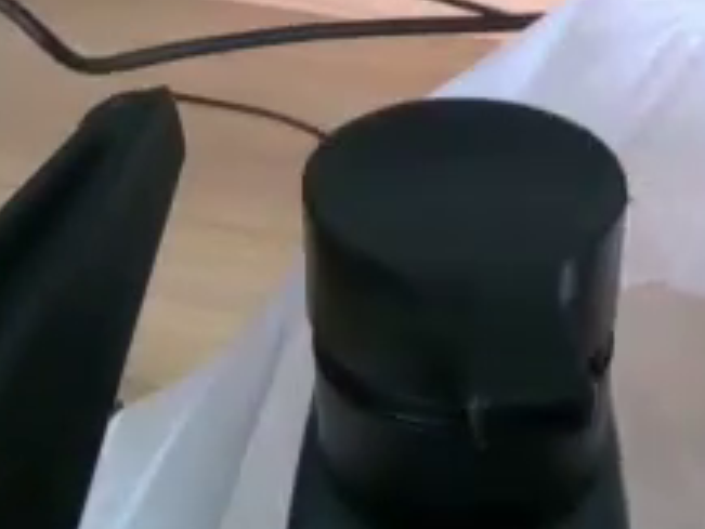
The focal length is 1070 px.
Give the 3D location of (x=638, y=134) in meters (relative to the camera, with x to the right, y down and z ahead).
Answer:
(0.059, -0.027, 0.215)

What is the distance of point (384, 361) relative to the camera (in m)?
0.099

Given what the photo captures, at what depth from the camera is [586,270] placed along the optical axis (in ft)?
0.305

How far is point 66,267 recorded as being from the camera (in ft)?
0.325

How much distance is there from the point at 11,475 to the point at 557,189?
2.00 inches

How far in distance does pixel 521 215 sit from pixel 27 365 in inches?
1.67

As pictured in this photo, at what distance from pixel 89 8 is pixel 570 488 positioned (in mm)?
407

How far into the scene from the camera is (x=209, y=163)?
14.93 inches

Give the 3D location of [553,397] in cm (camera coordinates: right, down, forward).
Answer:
(1.9, 1.2, 9.9)

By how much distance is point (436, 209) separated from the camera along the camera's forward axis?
0.098 m

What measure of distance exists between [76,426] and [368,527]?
0.033 meters

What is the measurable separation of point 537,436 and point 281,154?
11.32 inches

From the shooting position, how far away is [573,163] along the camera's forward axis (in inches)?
4.00

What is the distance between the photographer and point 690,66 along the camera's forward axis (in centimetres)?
20.4

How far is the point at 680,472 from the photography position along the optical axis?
248 millimetres

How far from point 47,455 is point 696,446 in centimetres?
19.1

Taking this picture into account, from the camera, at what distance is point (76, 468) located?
9.9 centimetres

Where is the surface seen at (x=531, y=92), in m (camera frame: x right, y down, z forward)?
(0.032, -0.030, 0.184)
